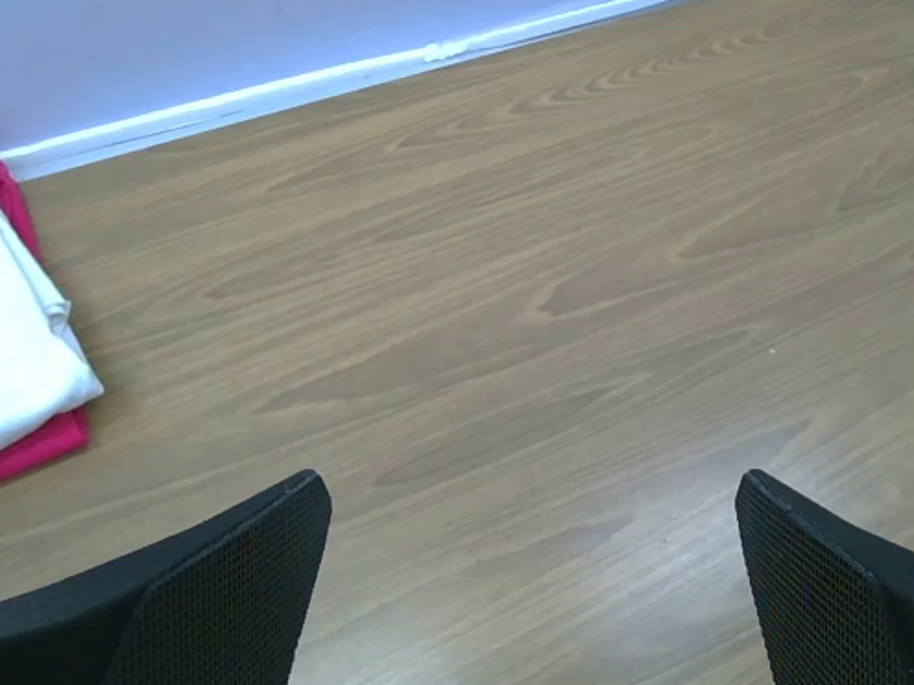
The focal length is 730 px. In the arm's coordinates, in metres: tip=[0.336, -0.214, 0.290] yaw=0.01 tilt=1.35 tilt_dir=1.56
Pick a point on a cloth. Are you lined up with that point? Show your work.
Cloth: pixel (63, 434)
Spot straight below the gripper: (508, 660)
Gap right in the picture: about -0.255 m
Gap up in the picture: about 0.116 m
Picture right, in the arm's axes = (cos(yaw), sin(yaw)) = (cos(0.01), sin(0.01)) = (1.000, 0.010)
Picture up, in the arm's axes = (-sin(yaw), cos(yaw)) = (-0.010, 1.000)
Move = gap right * picture right + gap up * picture up = -0.255 * (1.000, 0.010) + 0.116 * (-0.010, 1.000) = (-0.256, 0.113) m
Goal = tip + move = (0.336, -0.214) + (-0.256, 0.113) = (0.080, -0.101) m
Length of the move = sqrt((-0.256)^2 + 0.113^2) = 0.280 m
Lined up (within 0.02 m)? 0.280 >= 0.02, so no
